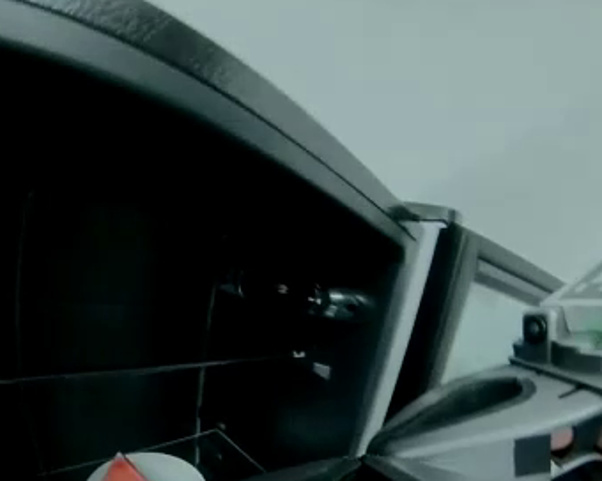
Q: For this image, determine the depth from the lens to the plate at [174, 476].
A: 25.6 centimetres.
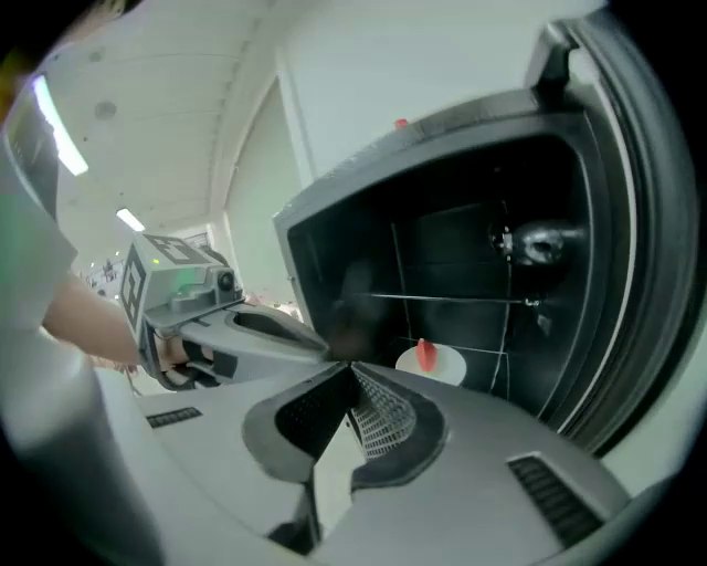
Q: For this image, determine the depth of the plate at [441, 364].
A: 32.5 centimetres.
